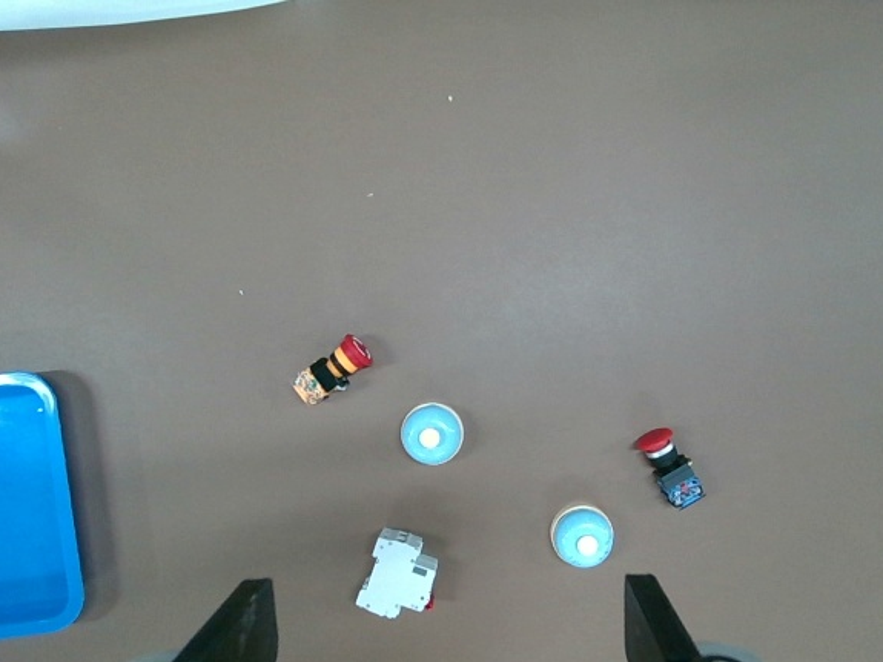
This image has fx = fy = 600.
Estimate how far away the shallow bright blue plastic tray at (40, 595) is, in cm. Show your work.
Real size ~ 25.7 cm
Opposite edges: (39, 377), (39, 633)
Size in the image = 633 - 377 = 256 px
Depth = focal length * real size / size in the image = 600 * 25.7 / 256 = 60.2 cm
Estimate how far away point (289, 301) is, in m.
0.613
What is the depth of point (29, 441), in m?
0.612
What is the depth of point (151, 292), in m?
0.611
